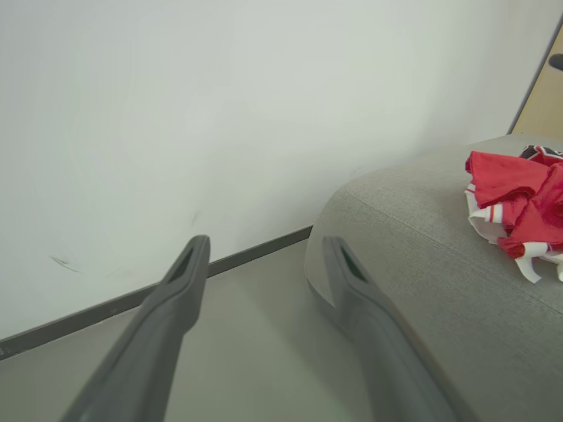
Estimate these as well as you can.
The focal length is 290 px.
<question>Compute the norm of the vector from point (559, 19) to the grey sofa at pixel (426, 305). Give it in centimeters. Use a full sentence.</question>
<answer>From point (559, 19) to the grey sofa at pixel (426, 305) it is 192.1 cm.</answer>
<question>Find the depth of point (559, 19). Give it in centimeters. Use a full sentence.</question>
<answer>In camera coordinates, point (559, 19) has a depth of 140.6 cm.</answer>
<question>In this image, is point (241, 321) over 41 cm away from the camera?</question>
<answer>Yes.</answer>
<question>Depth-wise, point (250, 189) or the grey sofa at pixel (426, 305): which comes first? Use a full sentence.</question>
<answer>Of point (250, 189) and the grey sofa at pixel (426, 305), the camera is closer to the grey sofa at pixel (426, 305).</answer>
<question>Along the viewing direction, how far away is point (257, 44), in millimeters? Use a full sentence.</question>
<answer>Point (257, 44) appears at a camera distance of 562 mm.</answer>
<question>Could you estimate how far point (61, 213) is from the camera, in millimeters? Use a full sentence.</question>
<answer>From the lens, point (61, 213) is about 482 mm away.</answer>
